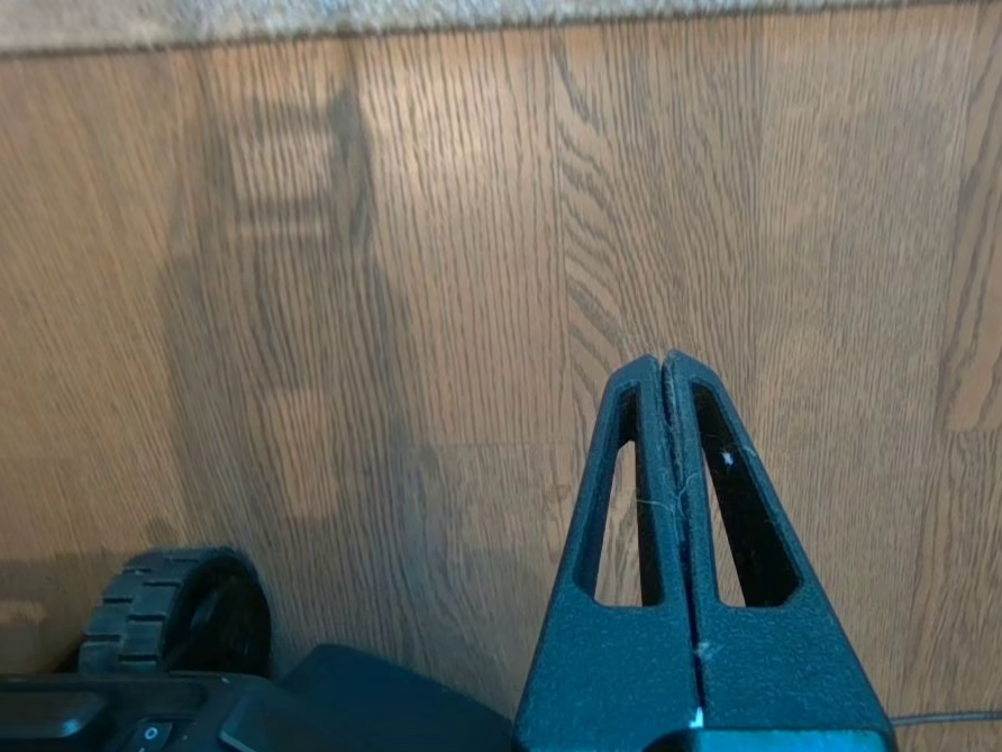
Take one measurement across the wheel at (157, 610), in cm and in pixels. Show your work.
True size ≈ 11.4 cm
Edges: (95, 610), (268, 612)
Size in the image = √((268 − 95)² + (612 − 610)²) = 173 px
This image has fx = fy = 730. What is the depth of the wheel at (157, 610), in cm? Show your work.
Depth = focal length × true size ÷ size in the image = 730 × 11.4 ÷ 173 = 48.1 cm
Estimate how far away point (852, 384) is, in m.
0.49
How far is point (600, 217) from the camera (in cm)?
46.7
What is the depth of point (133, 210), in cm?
48.0
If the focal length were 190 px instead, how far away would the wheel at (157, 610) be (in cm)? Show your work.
Depth = focal length × true size ÷ size in the image = 190 × 11.4 ÷ 173 = 12.5 cm
